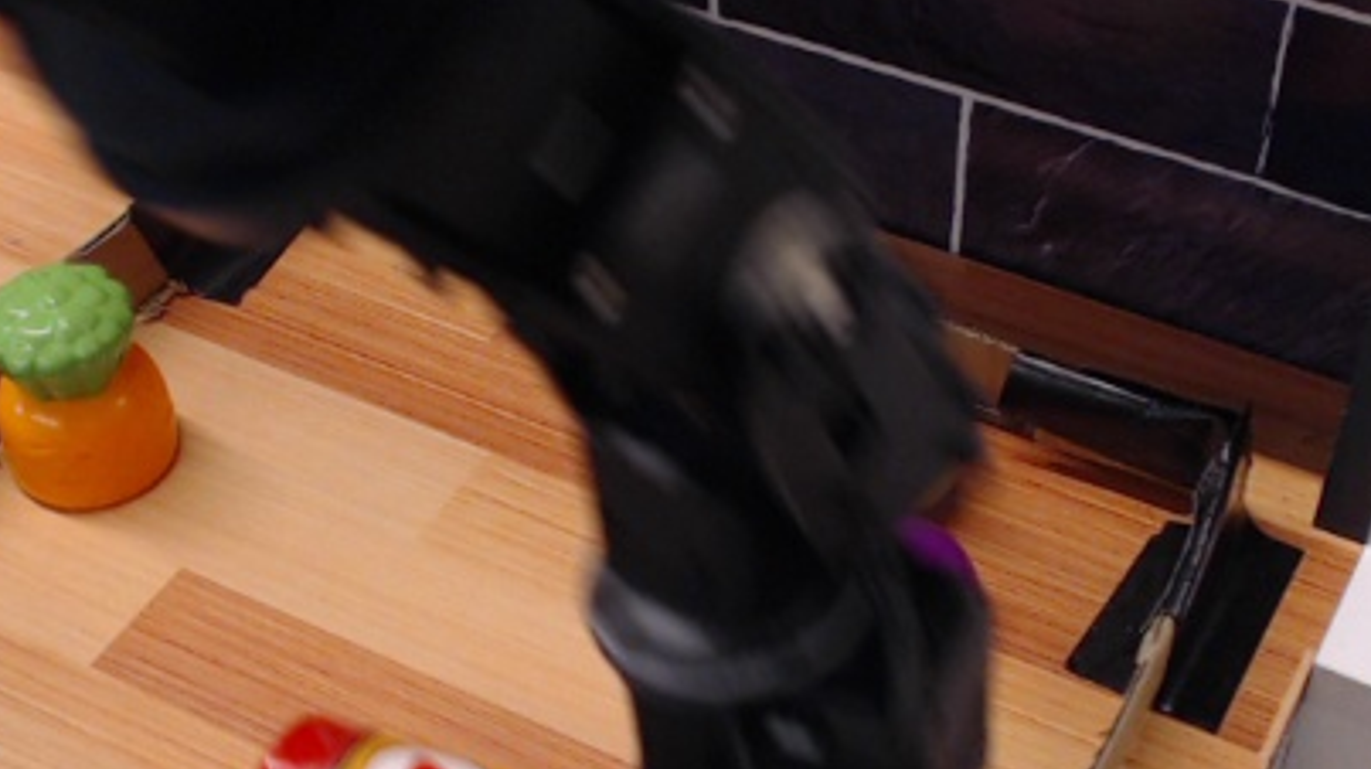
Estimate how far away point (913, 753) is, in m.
0.27
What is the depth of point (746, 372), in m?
0.23
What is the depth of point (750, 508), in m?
0.26
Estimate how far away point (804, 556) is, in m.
0.27
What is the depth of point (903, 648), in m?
0.28
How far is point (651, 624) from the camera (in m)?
0.28
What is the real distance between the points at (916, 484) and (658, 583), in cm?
3.8
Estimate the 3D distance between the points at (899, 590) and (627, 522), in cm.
4.0
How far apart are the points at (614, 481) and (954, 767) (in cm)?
6.6
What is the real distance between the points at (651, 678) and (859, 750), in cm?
3.0
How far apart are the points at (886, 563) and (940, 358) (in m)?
0.03
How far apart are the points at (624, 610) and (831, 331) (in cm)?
6.6
